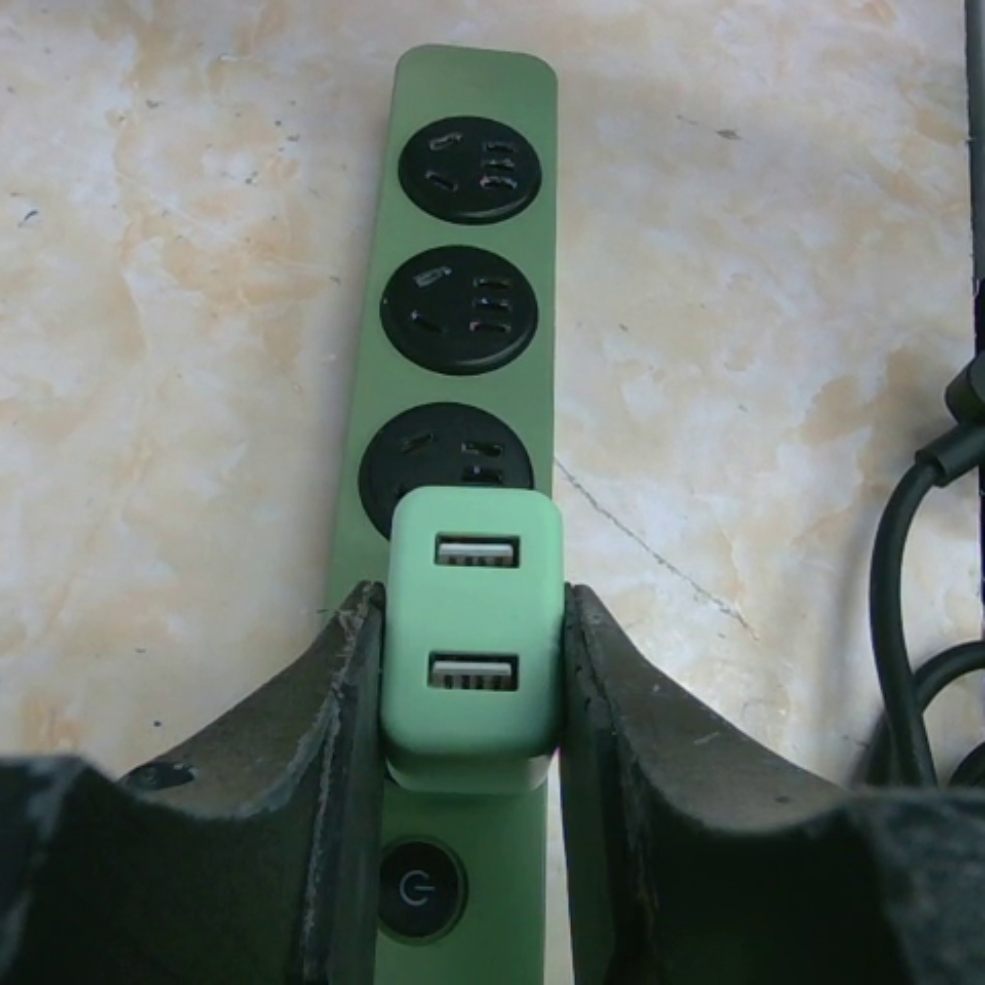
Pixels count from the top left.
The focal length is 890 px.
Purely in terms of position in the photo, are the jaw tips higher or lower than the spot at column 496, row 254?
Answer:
Lower.
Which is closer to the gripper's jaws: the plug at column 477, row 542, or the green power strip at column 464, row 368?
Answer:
The plug.
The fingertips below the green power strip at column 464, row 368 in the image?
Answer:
Yes.
